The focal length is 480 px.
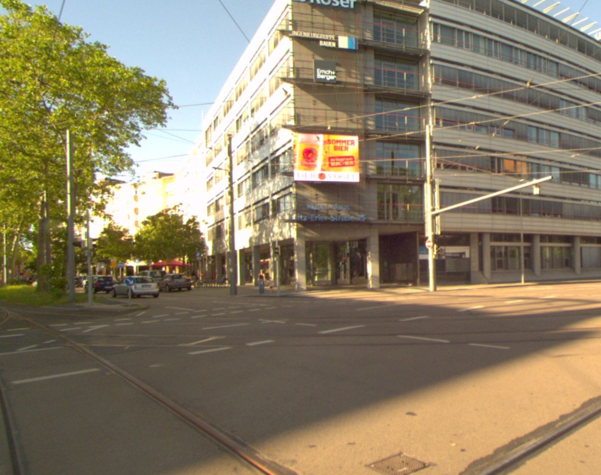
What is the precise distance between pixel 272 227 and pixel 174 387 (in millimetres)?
33674

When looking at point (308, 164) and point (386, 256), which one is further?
point (386, 256)

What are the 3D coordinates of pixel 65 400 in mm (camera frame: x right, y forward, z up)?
(-3053, 7559, -2270)

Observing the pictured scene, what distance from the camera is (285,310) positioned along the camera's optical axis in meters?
19.2

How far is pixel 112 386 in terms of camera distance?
826 centimetres

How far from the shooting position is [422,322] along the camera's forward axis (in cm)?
1373

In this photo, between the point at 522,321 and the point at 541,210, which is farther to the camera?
the point at 541,210

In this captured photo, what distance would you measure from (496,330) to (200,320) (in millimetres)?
10539

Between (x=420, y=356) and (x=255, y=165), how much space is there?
39.0 metres

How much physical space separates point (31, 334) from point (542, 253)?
1430 inches

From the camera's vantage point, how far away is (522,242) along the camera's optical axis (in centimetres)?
3653

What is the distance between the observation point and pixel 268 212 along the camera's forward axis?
140ft

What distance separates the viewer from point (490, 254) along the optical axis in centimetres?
3633

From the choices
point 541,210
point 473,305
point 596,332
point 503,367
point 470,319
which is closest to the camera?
point 503,367

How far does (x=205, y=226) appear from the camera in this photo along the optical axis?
74207mm

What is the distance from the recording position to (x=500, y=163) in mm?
36869

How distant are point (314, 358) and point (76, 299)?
949 inches

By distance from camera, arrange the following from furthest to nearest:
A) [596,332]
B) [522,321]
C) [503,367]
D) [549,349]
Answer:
1. [522,321]
2. [596,332]
3. [549,349]
4. [503,367]

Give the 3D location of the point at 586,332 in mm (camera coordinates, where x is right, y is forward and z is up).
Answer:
(6906, 10138, -2275)

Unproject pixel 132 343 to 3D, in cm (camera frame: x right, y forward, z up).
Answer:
(-383, 1302, -261)

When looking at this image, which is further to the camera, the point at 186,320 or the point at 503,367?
the point at 186,320

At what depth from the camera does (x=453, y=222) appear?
3528cm

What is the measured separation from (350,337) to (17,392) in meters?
6.17
